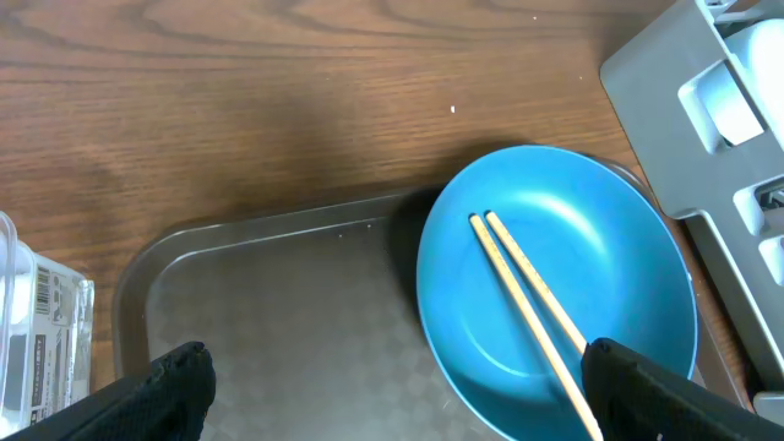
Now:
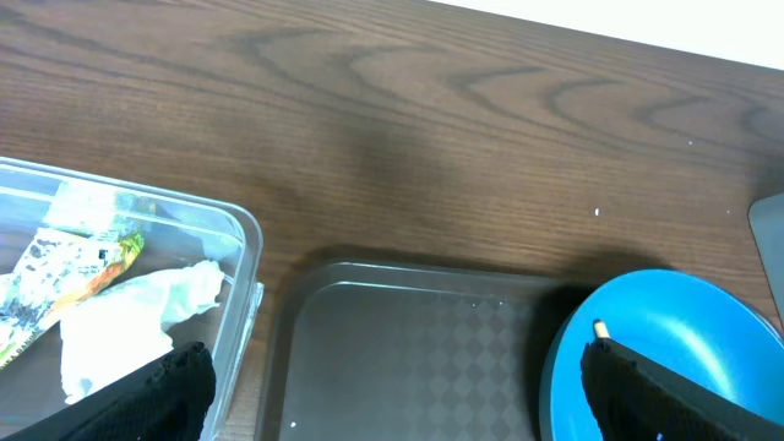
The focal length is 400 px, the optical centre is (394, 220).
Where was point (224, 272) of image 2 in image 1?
[42, 281]
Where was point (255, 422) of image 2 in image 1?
hidden
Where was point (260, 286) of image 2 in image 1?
[87, 284]
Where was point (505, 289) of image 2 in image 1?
[370, 211]
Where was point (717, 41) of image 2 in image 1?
out of view
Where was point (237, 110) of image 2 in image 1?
[10, 97]
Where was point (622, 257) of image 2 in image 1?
[486, 147]
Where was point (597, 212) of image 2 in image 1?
[453, 109]
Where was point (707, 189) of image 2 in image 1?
[557, 60]
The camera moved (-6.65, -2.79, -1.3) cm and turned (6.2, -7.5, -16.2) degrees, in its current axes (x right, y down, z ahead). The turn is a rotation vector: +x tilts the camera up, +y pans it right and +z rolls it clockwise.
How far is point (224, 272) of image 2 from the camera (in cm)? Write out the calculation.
Match in image 1: (42, 281)
Lens distortion: small
Without the rotation = (42, 281) rotated by (-6.2, 7.5, 16.2) degrees = (115, 232)
Disparity in x = 115 - 224 = -109 px
Pixels from centre = 115 - 394 = -279 px
Depth = (focal length * move right - pixels from centre * move ahead) / disparity = (400 * (-6.65) - (-279) * (-1.3)) / (-109) = (-2660 - 362.7) / (-109) = -3022.7 / (-109) = 27.7 cm
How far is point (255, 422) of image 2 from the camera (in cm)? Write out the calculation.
Match in image 1: hidden, so can't triangulate
Estimated depth ~ 24.4 cm
